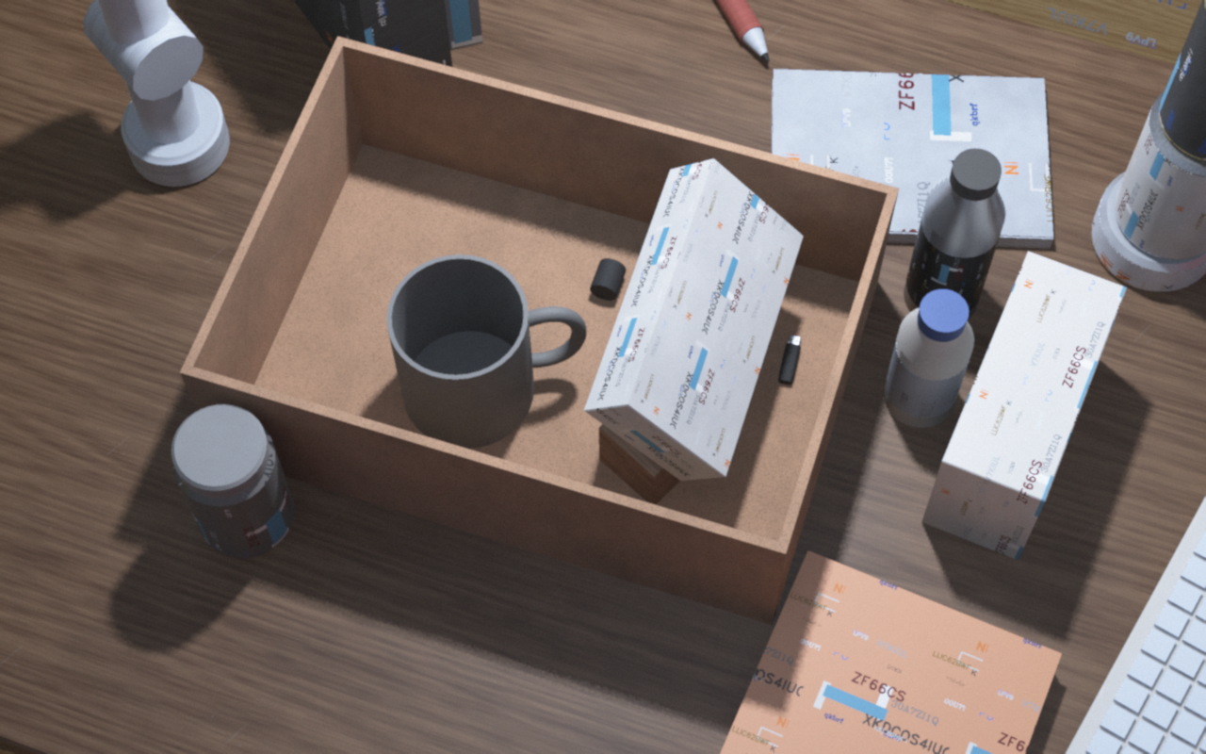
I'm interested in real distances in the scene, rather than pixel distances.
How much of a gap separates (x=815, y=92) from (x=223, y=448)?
0.503 metres

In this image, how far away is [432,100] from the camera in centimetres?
138.1

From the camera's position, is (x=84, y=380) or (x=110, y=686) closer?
(x=110, y=686)

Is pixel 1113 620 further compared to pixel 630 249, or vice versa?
pixel 630 249

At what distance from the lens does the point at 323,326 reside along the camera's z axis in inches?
55.01

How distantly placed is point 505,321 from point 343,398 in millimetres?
120

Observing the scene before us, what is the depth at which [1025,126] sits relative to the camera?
145.2 cm

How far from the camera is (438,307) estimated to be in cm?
135.2

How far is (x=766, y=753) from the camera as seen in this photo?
4.075 feet

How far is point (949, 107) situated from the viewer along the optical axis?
146.0cm

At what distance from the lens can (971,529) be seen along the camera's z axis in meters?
1.310

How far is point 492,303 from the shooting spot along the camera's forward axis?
134.8 centimetres

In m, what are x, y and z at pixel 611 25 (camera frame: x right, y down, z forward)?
(0.007, -0.256, 1.510)

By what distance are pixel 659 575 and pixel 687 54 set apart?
414mm

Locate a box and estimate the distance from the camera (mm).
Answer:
(695, 322), 1266 mm

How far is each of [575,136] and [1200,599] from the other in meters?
0.497

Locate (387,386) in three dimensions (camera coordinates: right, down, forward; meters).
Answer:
(-0.143, 0.007, 1.376)

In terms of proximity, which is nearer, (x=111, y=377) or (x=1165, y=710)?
(x=1165, y=710)
